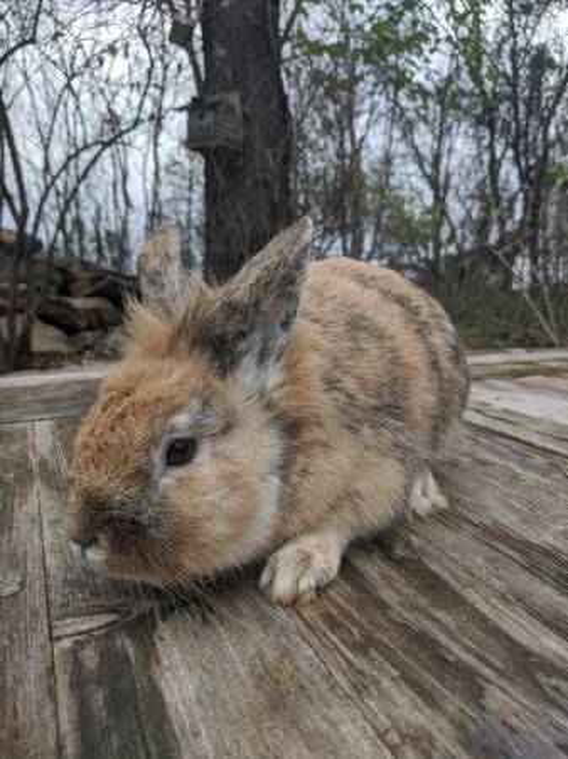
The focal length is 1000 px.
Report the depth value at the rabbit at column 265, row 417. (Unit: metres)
Roughly 0.528 metres.
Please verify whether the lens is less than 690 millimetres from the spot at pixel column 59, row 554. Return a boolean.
true
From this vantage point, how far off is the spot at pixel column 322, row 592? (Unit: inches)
19.7 inches.
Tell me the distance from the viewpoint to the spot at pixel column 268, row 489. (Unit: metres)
The depth is 0.512 metres.
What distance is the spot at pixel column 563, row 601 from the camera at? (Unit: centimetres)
The spot at pixel column 563, row 601 sits about 48.3 centimetres away.
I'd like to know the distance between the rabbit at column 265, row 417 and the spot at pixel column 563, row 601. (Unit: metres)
I get 0.175 metres.
